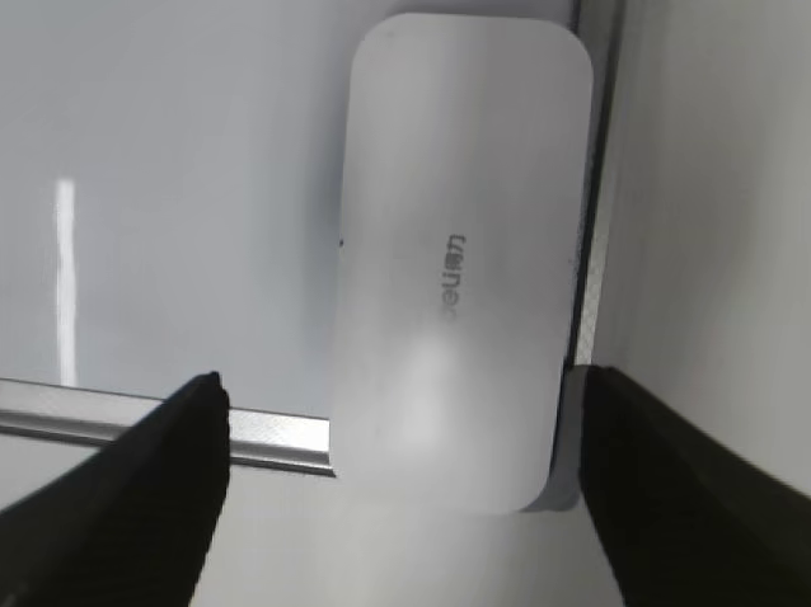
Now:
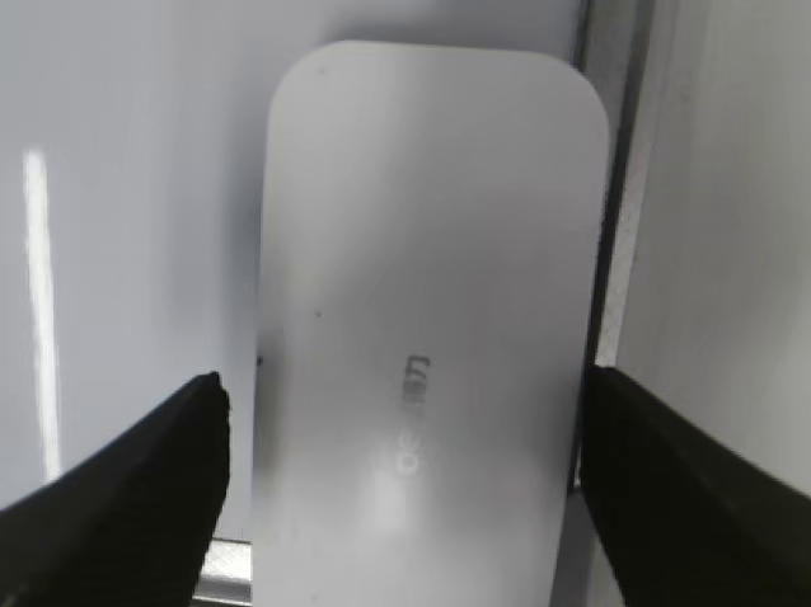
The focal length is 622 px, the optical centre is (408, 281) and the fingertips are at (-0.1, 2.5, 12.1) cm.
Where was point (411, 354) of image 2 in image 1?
[452, 234]
